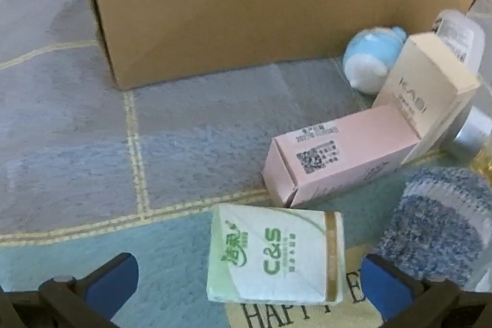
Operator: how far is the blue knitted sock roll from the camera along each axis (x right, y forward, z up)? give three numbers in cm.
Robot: (9.0, 15.2, -2.4)
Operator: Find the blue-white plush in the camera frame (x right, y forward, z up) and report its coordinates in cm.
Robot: (7.5, 20.6, 7.3)
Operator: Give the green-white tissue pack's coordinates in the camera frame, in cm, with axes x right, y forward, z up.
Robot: (1.1, 15.4, -3.8)
